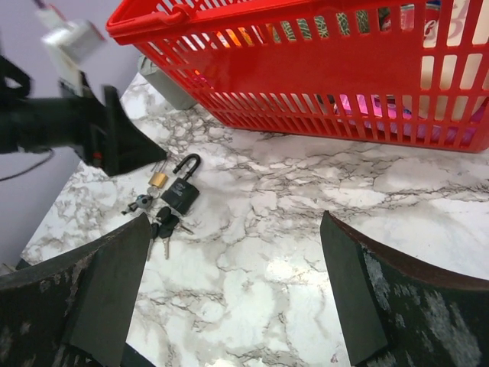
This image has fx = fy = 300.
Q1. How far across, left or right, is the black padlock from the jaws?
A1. 3.7 inches to the left

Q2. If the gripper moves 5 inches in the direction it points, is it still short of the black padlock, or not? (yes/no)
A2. Yes

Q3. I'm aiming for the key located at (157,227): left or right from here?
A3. Left

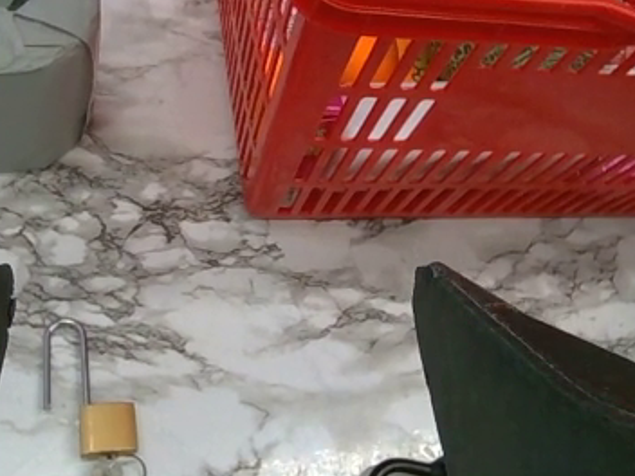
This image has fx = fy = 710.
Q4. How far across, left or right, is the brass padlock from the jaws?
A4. 2.6 inches to the left

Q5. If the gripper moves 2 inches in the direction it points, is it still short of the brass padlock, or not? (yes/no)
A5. Yes

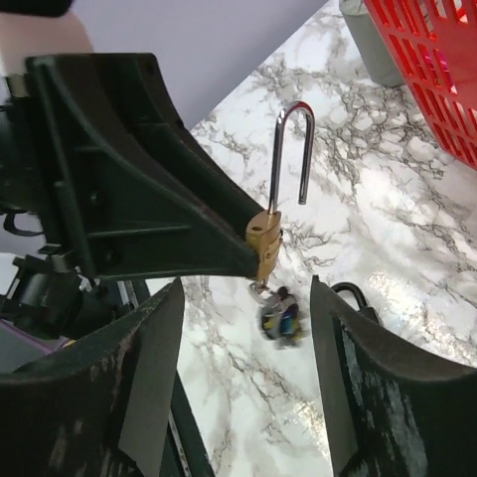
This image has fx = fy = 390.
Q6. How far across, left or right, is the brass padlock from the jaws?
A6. 0.3 inches to the right

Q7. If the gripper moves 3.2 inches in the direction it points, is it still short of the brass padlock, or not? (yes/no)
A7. No

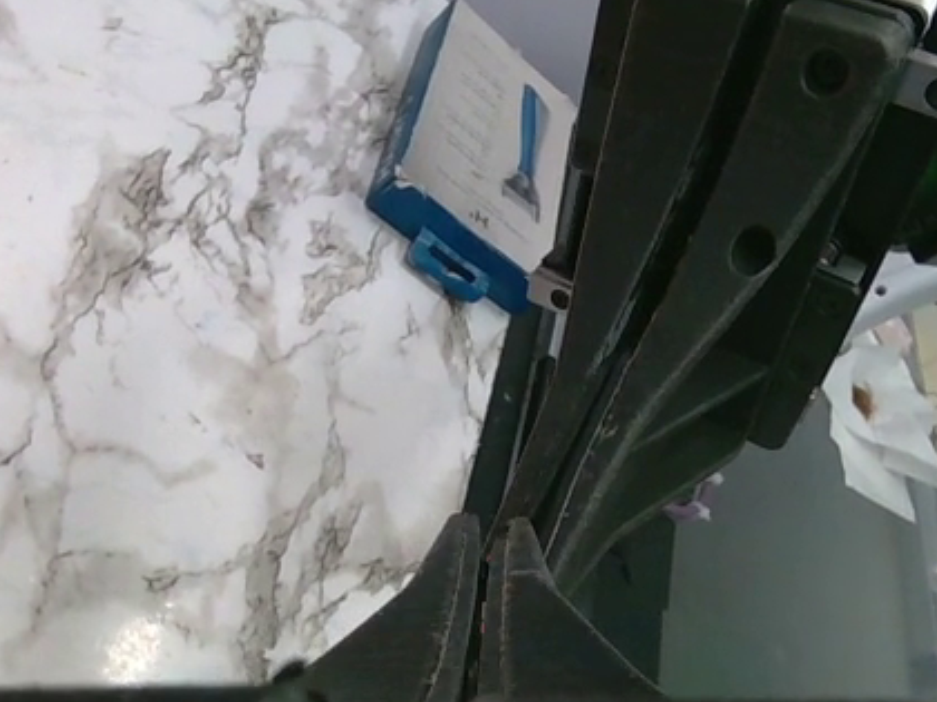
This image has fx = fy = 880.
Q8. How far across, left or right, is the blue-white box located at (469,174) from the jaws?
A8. 1.1 inches to the left

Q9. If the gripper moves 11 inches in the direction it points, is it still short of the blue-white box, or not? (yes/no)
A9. Yes

